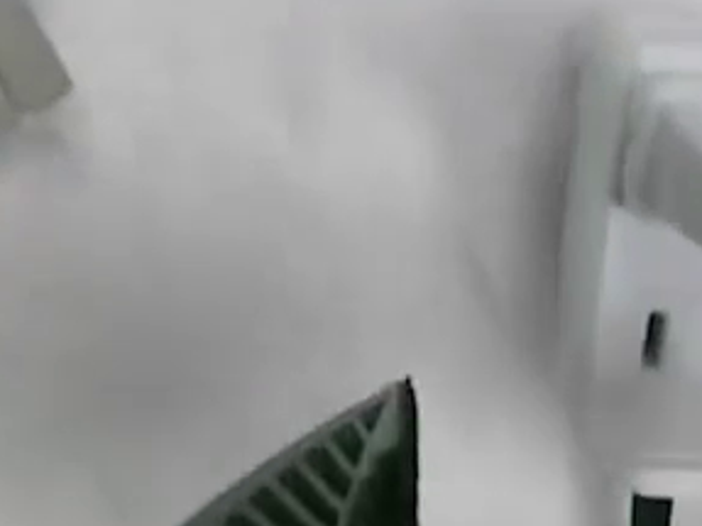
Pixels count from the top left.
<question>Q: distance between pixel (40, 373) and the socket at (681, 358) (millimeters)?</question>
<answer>roughly 82 mm</answer>
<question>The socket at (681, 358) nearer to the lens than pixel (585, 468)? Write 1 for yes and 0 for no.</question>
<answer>1</answer>
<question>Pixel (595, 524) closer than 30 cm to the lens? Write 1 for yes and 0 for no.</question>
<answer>1</answer>
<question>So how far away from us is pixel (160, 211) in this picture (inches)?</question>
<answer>roughly 5.4 in</answer>
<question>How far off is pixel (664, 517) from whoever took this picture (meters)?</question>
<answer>roughly 0.150 m</answer>
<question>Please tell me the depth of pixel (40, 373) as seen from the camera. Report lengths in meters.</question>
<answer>roughly 0.150 m</answer>
